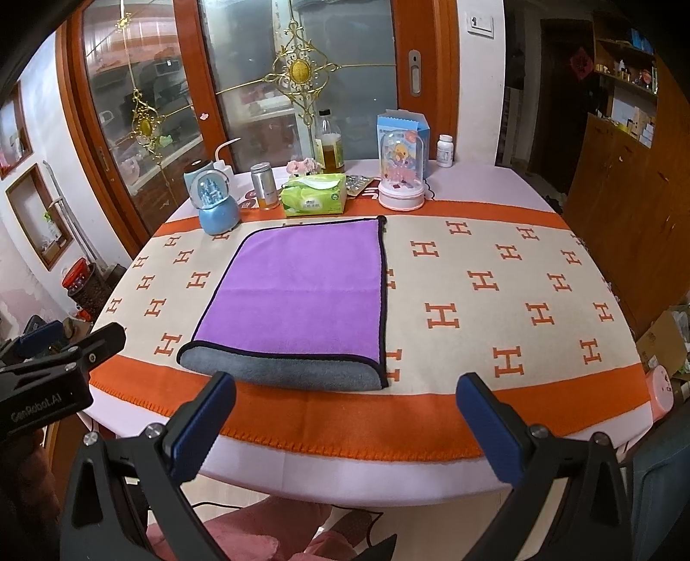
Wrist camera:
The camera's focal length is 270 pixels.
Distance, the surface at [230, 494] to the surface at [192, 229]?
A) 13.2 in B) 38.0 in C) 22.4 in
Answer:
B)
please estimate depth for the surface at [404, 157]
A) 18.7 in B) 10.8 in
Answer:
A)
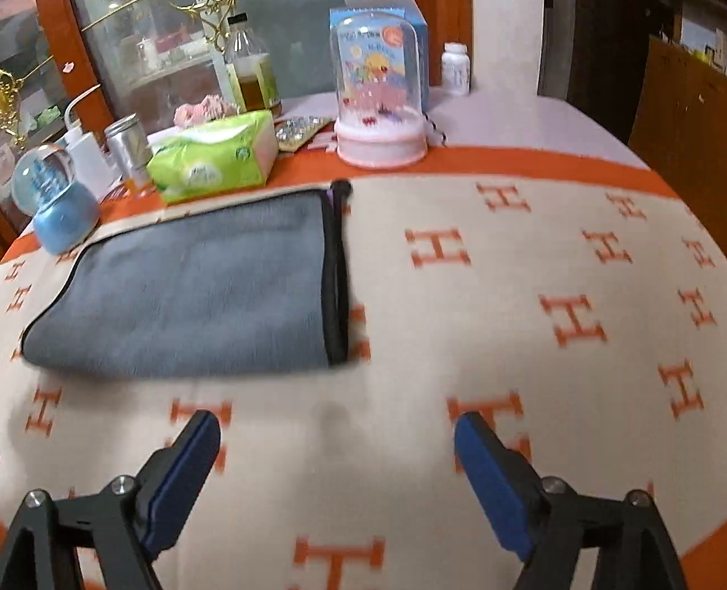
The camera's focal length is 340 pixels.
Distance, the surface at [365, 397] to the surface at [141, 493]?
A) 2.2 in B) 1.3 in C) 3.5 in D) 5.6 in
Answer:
D)
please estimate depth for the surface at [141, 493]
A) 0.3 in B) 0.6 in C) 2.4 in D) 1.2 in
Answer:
C)
